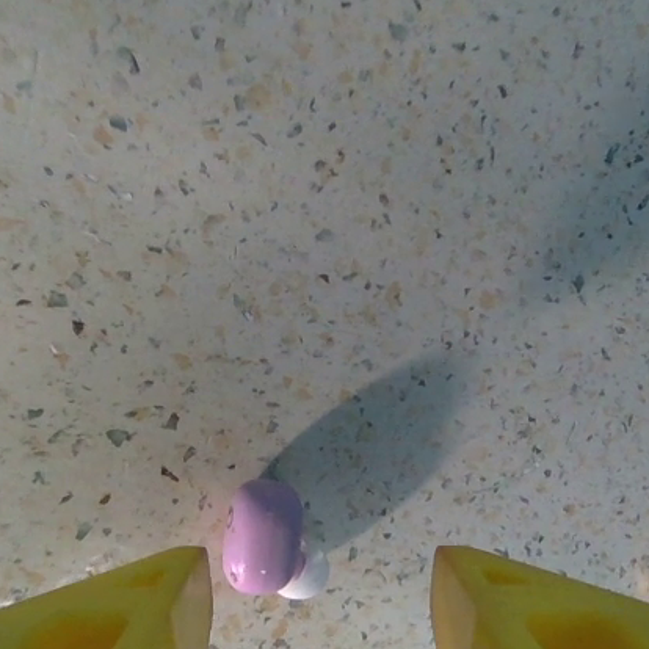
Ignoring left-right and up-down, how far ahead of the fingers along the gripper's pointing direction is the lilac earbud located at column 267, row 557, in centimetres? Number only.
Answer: 1.4
